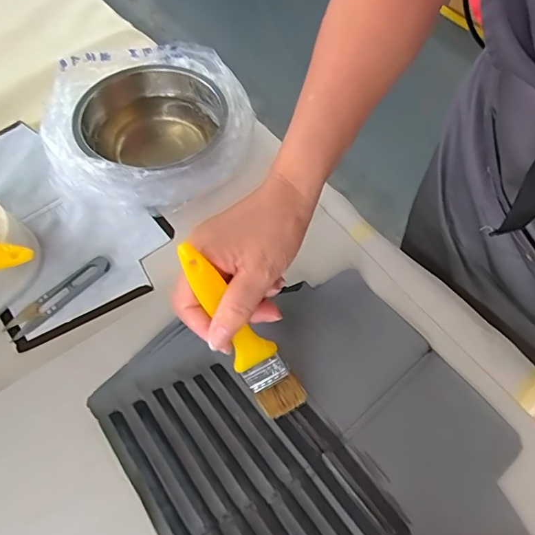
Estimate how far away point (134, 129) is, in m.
0.486
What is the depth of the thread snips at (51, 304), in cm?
44.2
